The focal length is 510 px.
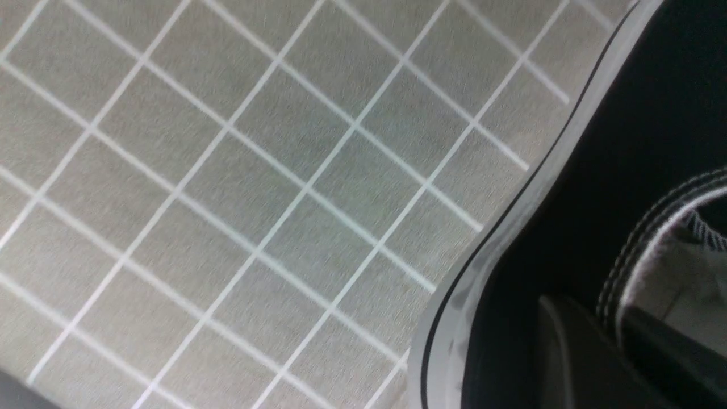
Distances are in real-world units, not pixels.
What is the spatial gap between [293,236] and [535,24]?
0.165 m

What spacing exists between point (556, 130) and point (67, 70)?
0.241 metres

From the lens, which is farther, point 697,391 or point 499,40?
point 499,40

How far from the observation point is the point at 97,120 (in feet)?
0.791

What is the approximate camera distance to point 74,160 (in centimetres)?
24.1

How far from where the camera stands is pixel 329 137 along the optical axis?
0.257 meters

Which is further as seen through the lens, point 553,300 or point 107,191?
point 107,191

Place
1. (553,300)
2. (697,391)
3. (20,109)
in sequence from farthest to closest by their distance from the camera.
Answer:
(20,109)
(553,300)
(697,391)

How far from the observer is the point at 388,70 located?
10.15 inches

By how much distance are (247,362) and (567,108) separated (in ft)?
0.696

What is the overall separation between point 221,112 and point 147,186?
0.050 metres

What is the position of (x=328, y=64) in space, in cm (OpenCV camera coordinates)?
(-2.3, -7.3, 25.3)

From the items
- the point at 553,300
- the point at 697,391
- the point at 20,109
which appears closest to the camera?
the point at 697,391

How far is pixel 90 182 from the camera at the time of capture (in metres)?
0.243

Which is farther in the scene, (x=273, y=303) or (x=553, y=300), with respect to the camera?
(x=273, y=303)

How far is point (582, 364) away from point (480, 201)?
0.190 meters

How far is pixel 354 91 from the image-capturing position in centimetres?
25.7

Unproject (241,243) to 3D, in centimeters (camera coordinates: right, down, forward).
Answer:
(-6.6, 1.5, 25.6)

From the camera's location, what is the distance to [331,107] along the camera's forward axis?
0.256m

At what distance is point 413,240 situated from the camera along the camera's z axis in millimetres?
269

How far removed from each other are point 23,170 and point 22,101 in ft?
0.102

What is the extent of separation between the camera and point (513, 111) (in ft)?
0.884

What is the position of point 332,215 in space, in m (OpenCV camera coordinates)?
(-0.021, 0.001, 0.261)
